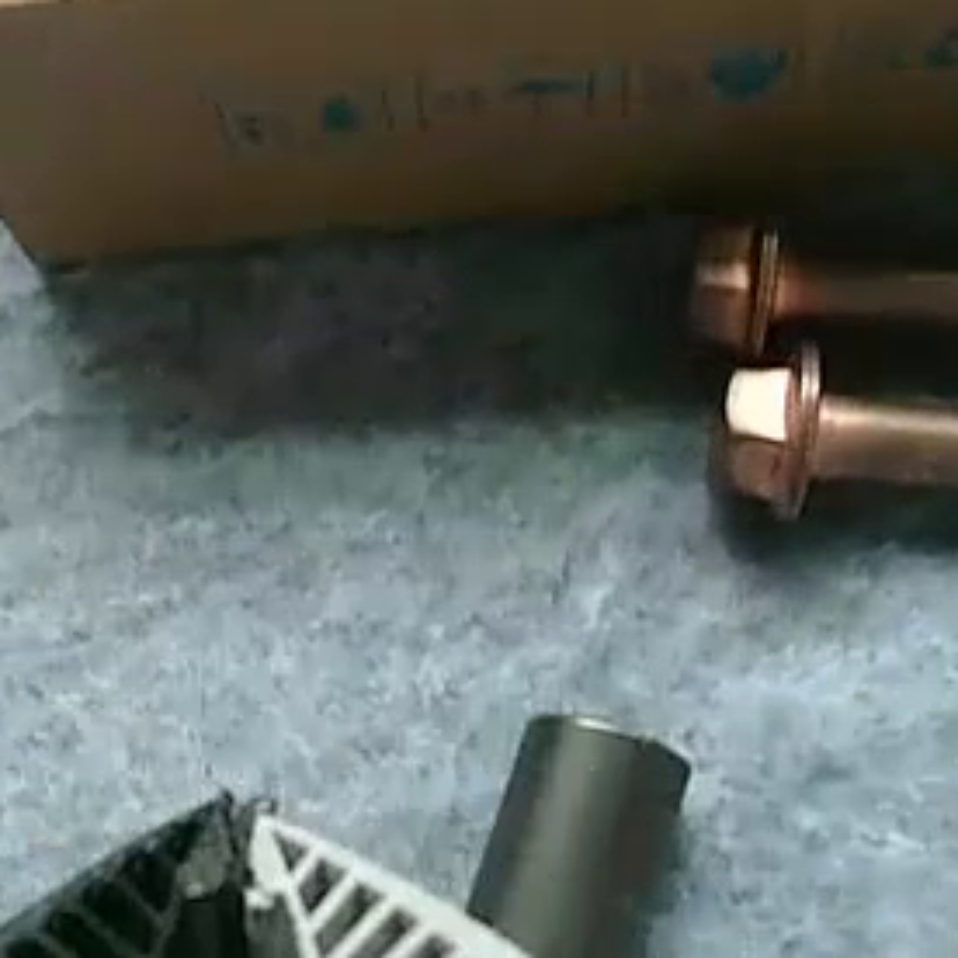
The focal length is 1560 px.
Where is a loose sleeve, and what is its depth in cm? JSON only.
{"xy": [577, 848], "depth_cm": 15.4}
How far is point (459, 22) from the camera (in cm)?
16.1
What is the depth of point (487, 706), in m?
0.176
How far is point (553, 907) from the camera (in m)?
0.152
